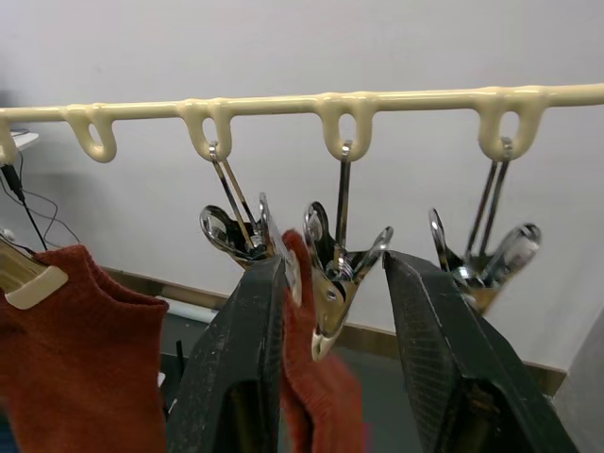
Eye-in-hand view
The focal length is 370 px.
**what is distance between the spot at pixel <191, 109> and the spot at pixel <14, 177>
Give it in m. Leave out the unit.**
0.881

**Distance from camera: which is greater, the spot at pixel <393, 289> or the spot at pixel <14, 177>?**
spot at pixel <14, 177>

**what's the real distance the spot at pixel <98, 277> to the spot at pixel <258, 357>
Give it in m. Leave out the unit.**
0.166

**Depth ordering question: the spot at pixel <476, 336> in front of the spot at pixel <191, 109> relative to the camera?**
Yes

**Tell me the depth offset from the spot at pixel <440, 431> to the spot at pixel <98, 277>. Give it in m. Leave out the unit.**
0.128

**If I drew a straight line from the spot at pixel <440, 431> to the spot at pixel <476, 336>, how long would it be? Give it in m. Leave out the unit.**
0.019

